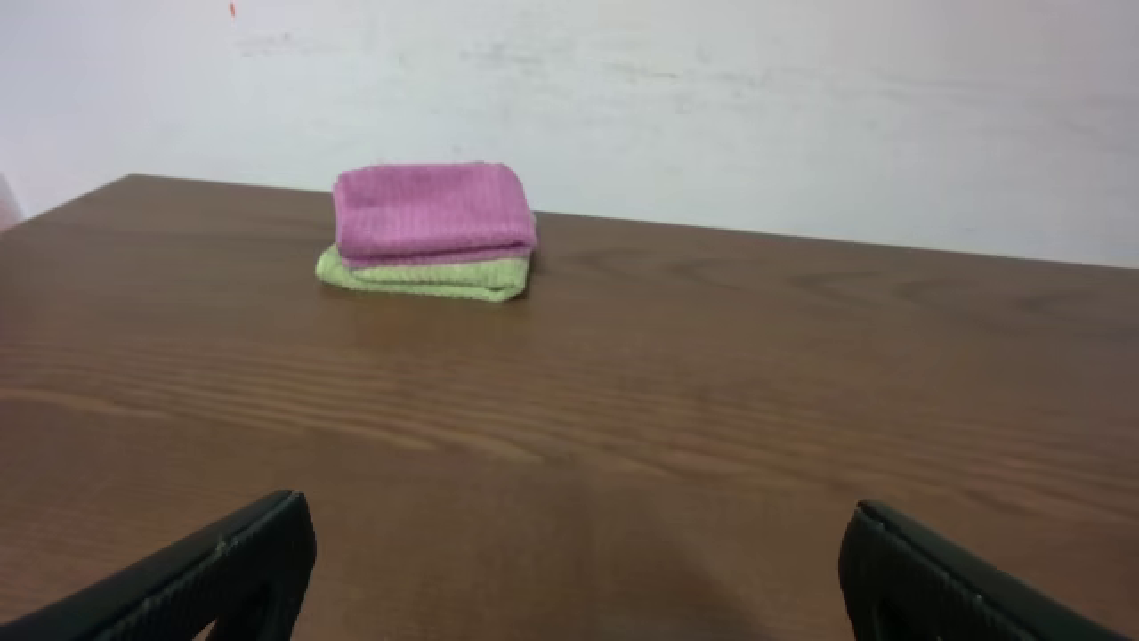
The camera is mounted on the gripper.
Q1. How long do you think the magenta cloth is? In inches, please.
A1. approx. 6.0 inches

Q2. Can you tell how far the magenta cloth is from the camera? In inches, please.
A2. approx. 18.3 inches

